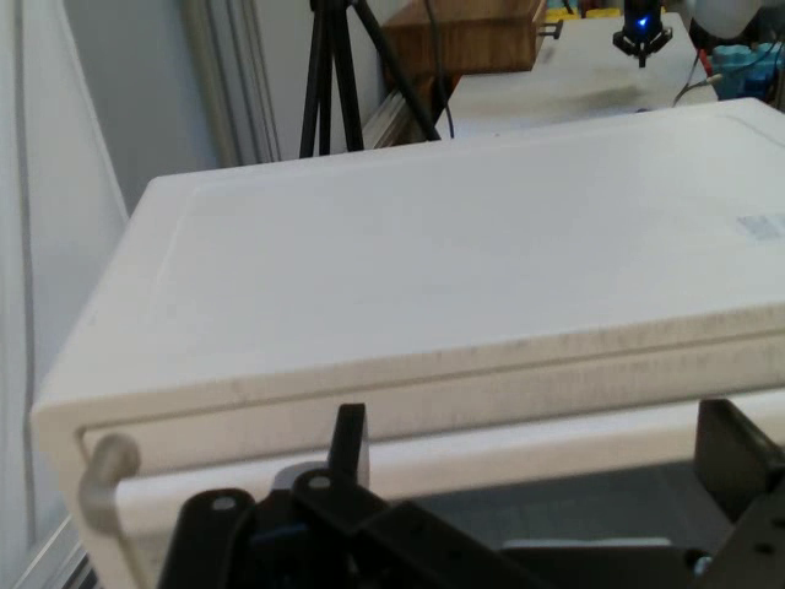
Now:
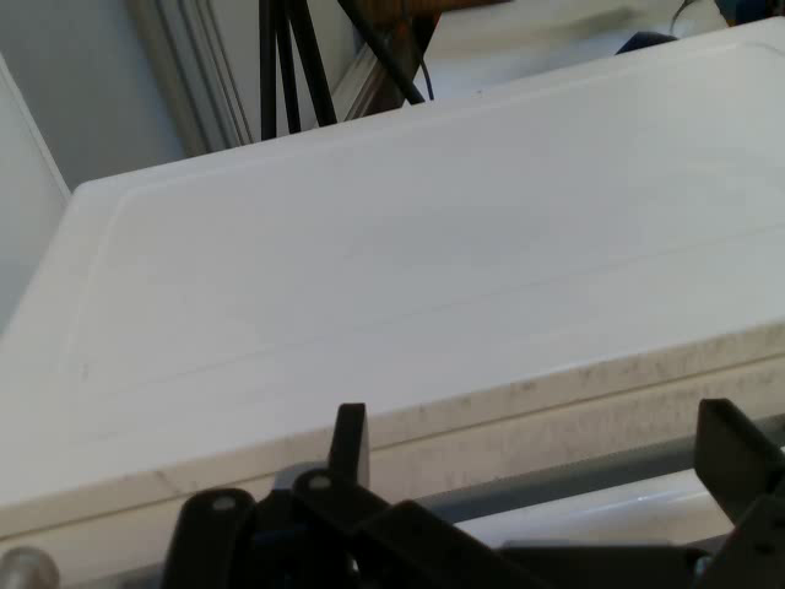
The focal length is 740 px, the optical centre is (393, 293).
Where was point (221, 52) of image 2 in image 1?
[264, 86]
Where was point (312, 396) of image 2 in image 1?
[353, 340]
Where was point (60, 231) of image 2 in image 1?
[138, 212]
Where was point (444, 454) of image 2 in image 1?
[452, 393]
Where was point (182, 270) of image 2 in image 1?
[245, 248]
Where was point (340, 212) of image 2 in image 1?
[377, 216]
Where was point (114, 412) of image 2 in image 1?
[195, 341]
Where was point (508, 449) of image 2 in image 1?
[501, 395]
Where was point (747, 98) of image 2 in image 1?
[717, 157]
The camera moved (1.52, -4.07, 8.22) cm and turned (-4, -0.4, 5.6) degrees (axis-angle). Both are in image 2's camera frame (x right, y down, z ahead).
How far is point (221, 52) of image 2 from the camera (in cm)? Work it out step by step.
Same point in image 1: (264, 86)
Lens distortion: small
Corrected for the turn = (264, 86) rotated by (4, 0.4, -5.6) degrees = (244, 43)
Disparity in x = 244 - 221 = 23 px
Pixels from centre = 244 - 393 = -149 px
Depth = (focal length * move right - pixels from centre * move ahead) / disparity = (740 * 1.52 - (-149) * 8.22) / 23 = (1124.8 - (-1224.78)) / 23 = 2349.58 / 23 = 102.2 cm
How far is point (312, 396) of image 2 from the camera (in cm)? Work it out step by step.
Same point in image 1: (353, 340)
Lens distortion: small
Corrected for the turn = (353, 340) rotated by (4, 0.4, -5.6) degrees = (360, 292)
Disparity in y = 292 - 396 = -104 px
Pixels from centre = 292 - 293 = -1 px
Depth = (focal length * move down - pixels from centre * move ahead) / disparity = (740 * (-4.07) - (-1) * 8.22) / (-104) = (-3011.8 - (-8.22)) / (-104) = -3003.58 / (-104) = 28.9 cm
